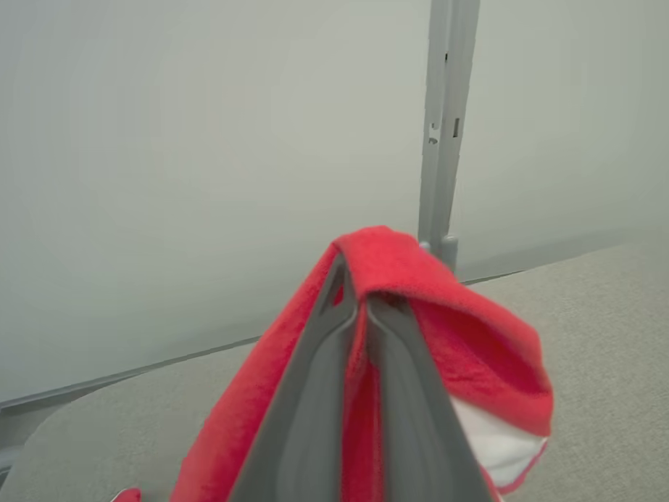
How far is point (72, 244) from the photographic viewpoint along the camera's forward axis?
58.3 cm

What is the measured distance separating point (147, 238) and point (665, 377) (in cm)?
74.1

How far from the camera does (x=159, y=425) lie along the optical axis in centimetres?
38.0

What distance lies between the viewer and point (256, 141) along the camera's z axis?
0.550 meters

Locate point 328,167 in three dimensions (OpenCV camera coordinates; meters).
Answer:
(-0.009, -0.143, 0.603)

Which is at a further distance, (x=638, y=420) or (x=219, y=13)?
(x=219, y=13)

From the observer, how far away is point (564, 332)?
430mm

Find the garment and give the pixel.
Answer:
(480, 355)

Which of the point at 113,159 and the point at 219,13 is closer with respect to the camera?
the point at 219,13

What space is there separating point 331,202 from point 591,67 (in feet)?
1.725

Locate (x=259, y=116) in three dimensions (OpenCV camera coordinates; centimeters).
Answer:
(-11.1, -20.1, 52.8)

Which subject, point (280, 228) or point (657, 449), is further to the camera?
point (280, 228)

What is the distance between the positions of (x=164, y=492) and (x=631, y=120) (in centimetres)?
97.8

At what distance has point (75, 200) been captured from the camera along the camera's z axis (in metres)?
0.541

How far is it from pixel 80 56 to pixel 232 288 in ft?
1.432

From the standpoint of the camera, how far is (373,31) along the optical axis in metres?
0.494

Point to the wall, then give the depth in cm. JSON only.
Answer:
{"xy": [103, 138], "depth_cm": 49.8}

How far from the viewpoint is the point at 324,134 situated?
1.865 ft

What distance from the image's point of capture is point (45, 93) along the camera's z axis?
1.469 feet
